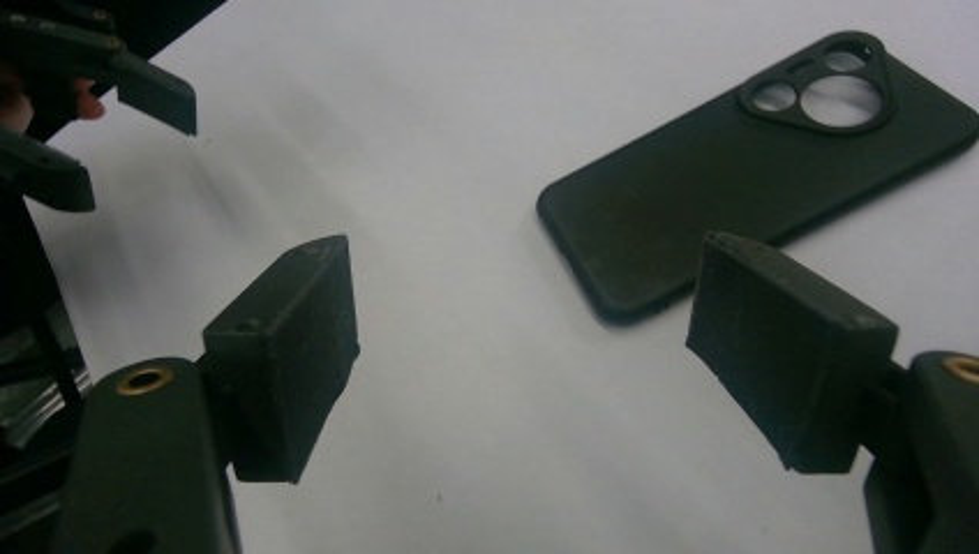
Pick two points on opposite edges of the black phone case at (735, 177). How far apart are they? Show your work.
Physical size ≈ 16.2 cm
Edge pixels: (571, 265), (922, 79)
Size in pixels = √((922 - 571)² + (265 - 79)²) = 397 px
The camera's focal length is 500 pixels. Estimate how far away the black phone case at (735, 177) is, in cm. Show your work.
Distance = focal length × physical size / size in pixels = 500 × 16.2 / 397 = 20.4 cm
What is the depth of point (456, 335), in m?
0.22
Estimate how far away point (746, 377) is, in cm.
8.8
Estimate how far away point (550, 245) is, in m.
0.23
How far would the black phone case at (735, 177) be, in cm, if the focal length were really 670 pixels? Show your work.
Distance = focal length × physical size / size in pixels = 670 × 16.2 / 397 = 27.3 cm
